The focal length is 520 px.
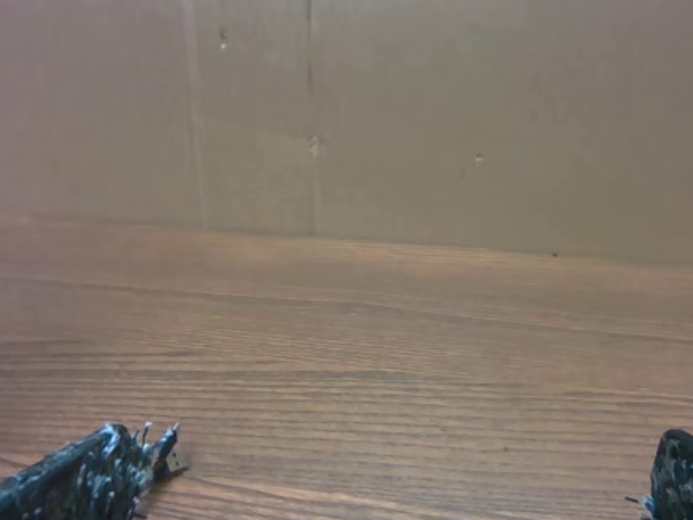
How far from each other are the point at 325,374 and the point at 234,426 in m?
0.080

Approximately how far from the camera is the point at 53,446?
1.148 ft

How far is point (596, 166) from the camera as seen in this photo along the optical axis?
55.4 cm

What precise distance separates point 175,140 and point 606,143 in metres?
0.503

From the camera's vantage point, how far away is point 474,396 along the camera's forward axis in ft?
1.239

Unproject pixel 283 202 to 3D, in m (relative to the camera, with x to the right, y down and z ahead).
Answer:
(-0.075, -0.071, 0.652)

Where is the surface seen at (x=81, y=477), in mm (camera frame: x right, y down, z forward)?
(-39, 32, 80)

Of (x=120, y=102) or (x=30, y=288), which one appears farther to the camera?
(x=120, y=102)

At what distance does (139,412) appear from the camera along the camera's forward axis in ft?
1.235

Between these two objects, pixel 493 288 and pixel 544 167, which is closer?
pixel 493 288

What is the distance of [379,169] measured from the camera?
24.01 inches

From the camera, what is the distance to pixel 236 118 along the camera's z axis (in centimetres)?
62.2

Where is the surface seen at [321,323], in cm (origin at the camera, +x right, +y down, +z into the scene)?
(-2.1, 5.8, 47.6)

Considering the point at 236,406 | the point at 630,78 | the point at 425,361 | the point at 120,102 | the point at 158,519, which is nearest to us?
the point at 158,519

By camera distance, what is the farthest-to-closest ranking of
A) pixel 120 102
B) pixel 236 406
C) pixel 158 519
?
pixel 120 102
pixel 236 406
pixel 158 519

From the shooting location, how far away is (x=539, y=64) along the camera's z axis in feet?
1.728

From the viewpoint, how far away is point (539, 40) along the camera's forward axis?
51.8 centimetres

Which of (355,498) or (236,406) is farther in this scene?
(236,406)

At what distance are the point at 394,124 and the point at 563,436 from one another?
382 millimetres

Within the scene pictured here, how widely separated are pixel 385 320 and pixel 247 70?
0.329m

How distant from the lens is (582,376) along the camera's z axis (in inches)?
15.51

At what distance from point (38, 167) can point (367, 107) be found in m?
0.435

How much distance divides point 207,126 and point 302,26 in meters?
0.164
